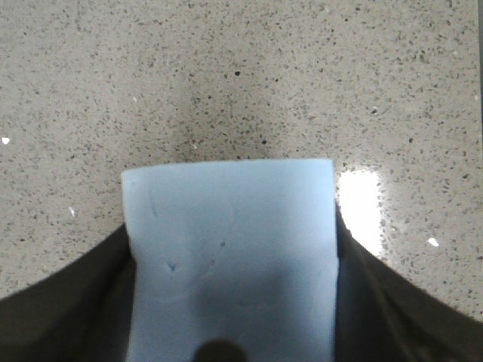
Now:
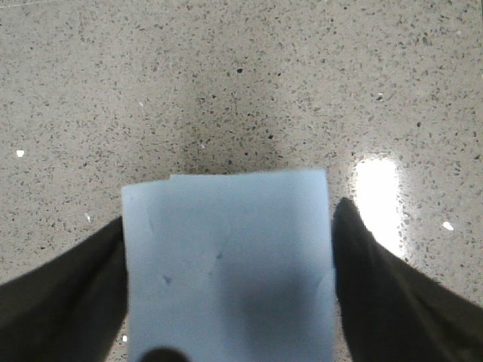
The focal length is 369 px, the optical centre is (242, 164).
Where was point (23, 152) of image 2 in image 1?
[8, 140]
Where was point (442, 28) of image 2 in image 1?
[439, 47]
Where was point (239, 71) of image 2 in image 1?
[237, 73]
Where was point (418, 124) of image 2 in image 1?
[410, 140]
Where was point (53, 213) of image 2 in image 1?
[35, 205]
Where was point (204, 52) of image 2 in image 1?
[202, 52]
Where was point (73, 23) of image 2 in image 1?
[70, 11]
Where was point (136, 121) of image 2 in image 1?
[128, 116]
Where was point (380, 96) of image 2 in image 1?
[375, 109]
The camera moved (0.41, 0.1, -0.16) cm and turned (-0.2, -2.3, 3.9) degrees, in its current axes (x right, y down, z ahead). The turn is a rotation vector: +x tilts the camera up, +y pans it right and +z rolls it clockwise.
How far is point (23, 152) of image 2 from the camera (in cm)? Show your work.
In image 1: (8, 140)
Lens distortion: small
With the camera's turn undone = (8, 140) rotated by (0.2, 2.3, -3.9) degrees = (27, 154)
Disparity in x = 27 − 23 = 4 px, too small to triangulate
Estimated depth ≈ 25.5 cm
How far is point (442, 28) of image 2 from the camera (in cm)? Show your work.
In image 1: (439, 47)
Lens distortion: small
With the camera's turn undone = (439, 47) rotated by (0.2, 2.3, -3.9) degrees = (450, 29)
Disparity in x = 450 − 442 = 8 px, too small to triangulate
Estimated depth ≈ 21.6 cm
